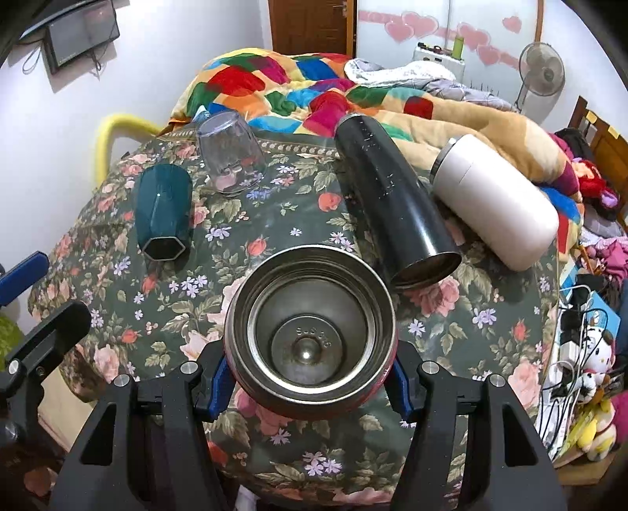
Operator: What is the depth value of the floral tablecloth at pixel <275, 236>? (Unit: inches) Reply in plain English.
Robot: Depth: 9.0 in.
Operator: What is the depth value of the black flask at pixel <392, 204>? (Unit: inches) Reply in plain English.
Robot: Depth: 6.6 in.
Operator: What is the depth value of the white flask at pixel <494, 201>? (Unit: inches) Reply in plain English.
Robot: Depth: 6.3 in.
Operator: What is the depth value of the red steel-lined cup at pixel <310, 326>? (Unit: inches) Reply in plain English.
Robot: Depth: 3.5 in.
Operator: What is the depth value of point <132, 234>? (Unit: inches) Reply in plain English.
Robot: Depth: 9.9 in.
